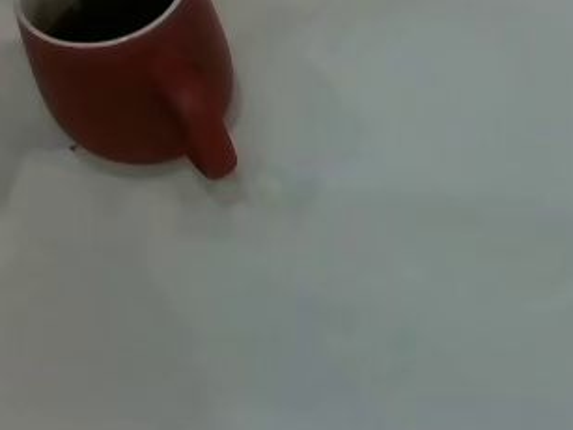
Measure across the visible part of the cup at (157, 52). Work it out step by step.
True size ≈ 9.5 cm
Edges: (41, 96), (223, 28)
Size in the image = √((223 - 41)² + (96 - 28)²) = 194 px
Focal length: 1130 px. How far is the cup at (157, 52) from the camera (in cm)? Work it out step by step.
Distance from the camera = focal length · true size / size in the image = 1130 · 9.5 / 194 = 55.3 cm
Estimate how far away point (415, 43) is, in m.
0.630
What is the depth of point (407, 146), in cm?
59.5
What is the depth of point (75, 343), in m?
0.542
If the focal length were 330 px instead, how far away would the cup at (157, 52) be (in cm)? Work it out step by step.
Distance from the camera = focal length · true size / size in the image = 330 · 9.5 / 194 = 16.2 cm
